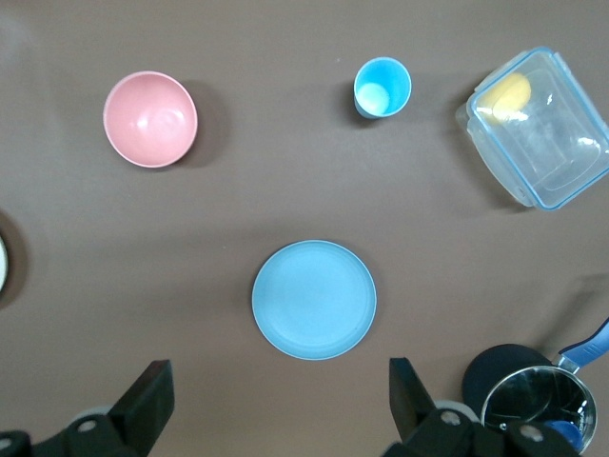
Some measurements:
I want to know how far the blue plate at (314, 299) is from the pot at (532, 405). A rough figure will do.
40 centimeters
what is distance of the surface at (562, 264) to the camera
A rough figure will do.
60 centimeters
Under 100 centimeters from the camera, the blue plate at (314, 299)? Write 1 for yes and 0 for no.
1
